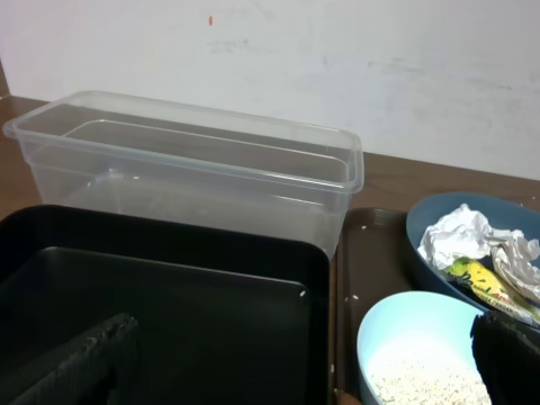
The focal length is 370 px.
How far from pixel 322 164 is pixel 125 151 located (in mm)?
210

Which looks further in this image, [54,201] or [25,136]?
[54,201]

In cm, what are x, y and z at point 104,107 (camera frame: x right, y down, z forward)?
(-19.5, -11.2, 45.1)

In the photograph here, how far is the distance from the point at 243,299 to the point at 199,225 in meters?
0.075

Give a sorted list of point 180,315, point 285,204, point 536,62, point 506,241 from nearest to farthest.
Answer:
point 180,315 → point 285,204 → point 506,241 → point 536,62

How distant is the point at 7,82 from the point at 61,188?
442 millimetres

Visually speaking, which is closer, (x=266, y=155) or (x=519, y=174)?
(x=266, y=155)

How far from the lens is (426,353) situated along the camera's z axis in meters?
0.269

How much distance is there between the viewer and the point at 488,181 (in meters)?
0.557

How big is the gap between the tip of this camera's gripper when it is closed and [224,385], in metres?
0.183

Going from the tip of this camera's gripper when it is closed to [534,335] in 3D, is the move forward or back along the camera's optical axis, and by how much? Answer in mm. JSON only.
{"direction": "back", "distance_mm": 24}

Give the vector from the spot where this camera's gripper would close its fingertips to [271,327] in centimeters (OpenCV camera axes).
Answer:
(-0.7, 6.6, 19.8)

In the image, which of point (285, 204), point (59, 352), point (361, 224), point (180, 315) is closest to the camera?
point (59, 352)

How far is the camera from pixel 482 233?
1.185 ft

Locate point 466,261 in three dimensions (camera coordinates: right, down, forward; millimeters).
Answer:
(189, 57, 334)

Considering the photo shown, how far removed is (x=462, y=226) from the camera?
1.213 ft

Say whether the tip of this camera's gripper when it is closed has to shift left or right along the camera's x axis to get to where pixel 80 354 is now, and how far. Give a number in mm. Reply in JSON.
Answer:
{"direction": "left", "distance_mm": 45}

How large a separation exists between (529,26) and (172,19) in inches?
20.35

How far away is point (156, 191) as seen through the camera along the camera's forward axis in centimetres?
34.3

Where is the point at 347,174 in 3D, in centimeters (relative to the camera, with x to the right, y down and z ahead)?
(8.5, -3.0, 39.4)

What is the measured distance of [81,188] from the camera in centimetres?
35.8

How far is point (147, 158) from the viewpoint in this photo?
317 millimetres

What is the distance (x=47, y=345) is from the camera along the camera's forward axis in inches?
10.60

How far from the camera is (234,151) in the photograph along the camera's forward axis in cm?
44.2

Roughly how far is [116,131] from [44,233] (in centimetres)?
16.2

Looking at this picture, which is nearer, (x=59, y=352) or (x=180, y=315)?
(x=59, y=352)

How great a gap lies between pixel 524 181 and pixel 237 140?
18.99 inches
